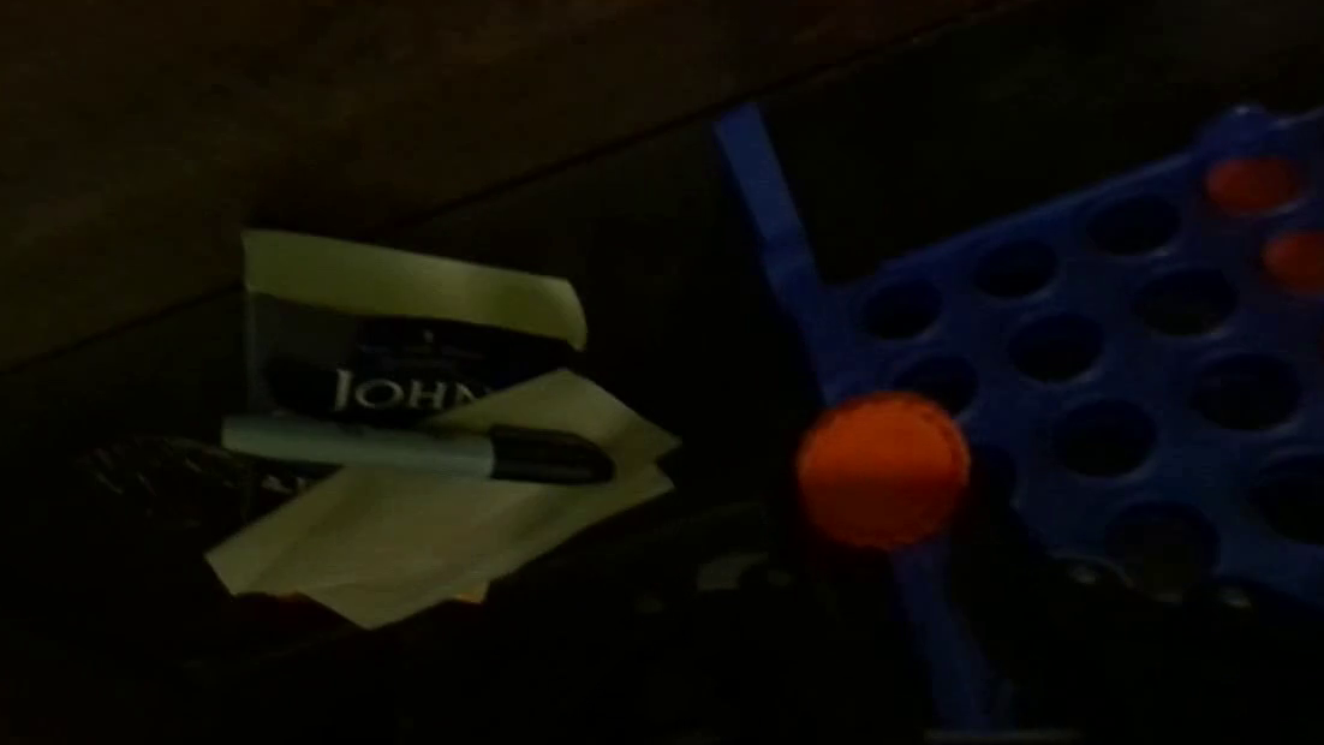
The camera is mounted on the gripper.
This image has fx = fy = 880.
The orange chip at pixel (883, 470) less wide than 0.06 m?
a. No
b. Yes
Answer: b
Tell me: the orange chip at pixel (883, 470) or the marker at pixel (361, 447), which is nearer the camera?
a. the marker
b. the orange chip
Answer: b
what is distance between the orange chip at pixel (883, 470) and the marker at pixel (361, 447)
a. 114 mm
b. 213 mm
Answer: b
